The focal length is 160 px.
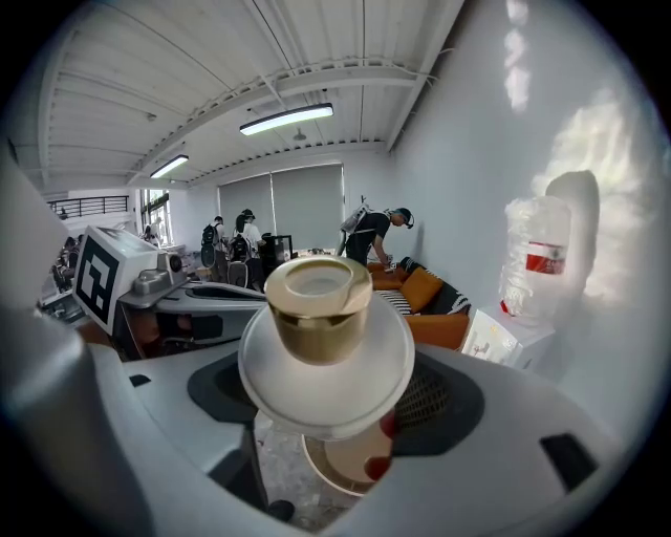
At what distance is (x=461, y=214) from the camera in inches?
42.69

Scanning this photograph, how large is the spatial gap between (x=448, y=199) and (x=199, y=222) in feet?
18.557

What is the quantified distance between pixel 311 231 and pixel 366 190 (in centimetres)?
153.3

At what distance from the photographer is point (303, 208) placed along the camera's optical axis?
354.9 cm

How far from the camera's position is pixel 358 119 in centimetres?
204.7

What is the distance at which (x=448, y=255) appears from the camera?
1.337 metres

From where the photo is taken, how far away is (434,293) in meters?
1.337

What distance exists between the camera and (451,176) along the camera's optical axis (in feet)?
3.768

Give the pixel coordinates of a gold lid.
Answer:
(318, 305)

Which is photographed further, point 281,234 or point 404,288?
point 281,234

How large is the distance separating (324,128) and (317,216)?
5.996 ft

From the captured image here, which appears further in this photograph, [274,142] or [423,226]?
[274,142]

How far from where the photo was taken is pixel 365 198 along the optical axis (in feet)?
9.917

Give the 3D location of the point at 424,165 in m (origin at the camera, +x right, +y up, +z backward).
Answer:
(1.132, 1.215, -1.656)

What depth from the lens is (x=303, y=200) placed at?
3.512 metres

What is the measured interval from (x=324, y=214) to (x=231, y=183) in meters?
2.772

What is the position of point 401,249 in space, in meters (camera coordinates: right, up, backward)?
(1.284, 0.237, -2.900)

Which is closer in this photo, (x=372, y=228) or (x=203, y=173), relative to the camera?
(x=372, y=228)
